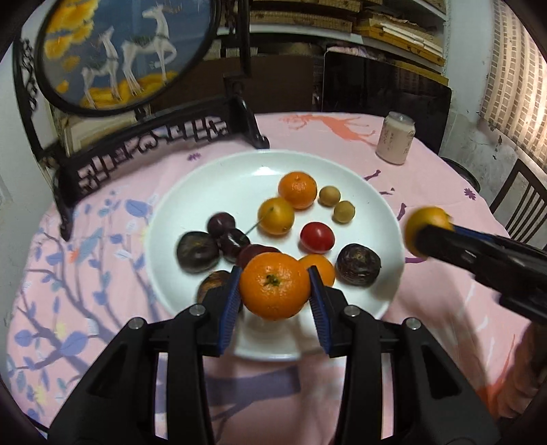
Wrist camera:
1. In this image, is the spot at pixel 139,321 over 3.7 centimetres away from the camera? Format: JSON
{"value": true}
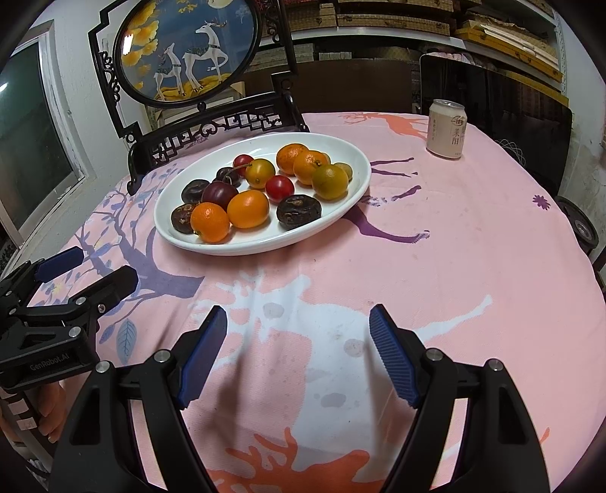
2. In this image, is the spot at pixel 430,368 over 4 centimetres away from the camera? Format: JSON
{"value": true}
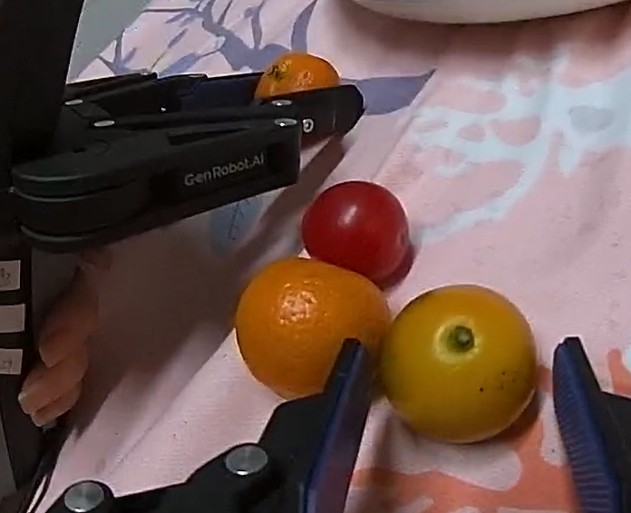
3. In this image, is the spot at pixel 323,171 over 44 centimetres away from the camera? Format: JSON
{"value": false}
